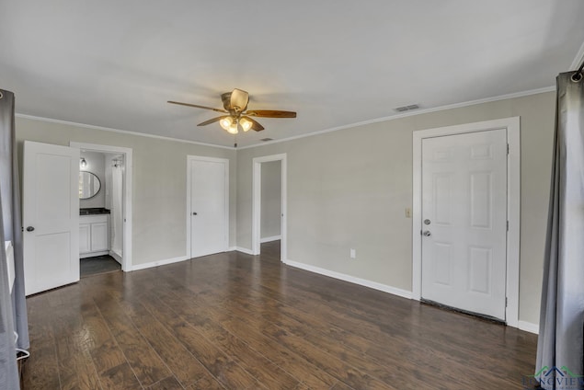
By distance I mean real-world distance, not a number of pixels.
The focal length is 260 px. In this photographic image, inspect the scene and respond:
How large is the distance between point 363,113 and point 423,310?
8.38ft

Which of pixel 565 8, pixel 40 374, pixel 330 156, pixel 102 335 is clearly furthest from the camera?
pixel 330 156

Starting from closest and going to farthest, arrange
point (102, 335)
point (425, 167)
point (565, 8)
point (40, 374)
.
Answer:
1. point (565, 8)
2. point (40, 374)
3. point (102, 335)
4. point (425, 167)

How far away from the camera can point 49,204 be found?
3.63 metres

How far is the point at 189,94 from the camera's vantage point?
269 cm

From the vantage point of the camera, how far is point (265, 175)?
7106mm

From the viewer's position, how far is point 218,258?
5419 mm

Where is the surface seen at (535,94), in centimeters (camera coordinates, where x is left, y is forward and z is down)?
(-245, 260, -101)

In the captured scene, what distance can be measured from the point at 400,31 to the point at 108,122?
13.5 ft

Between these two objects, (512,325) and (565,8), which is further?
(512,325)

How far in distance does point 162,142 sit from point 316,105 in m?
3.28

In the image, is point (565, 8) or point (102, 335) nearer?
point (565, 8)

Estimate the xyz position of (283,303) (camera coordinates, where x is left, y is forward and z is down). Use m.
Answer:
(0.10, 3.28, 1.38)

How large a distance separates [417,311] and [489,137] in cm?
215

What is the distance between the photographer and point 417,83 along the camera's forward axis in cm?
246

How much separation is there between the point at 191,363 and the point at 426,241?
2913mm

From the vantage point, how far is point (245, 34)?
66.4 inches

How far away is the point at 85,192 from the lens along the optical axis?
19.1 ft

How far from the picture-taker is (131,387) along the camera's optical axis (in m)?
1.88

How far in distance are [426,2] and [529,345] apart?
3015mm

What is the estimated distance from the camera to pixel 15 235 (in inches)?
79.6

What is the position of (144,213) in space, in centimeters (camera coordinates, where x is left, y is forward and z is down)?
(267, 471, 34)
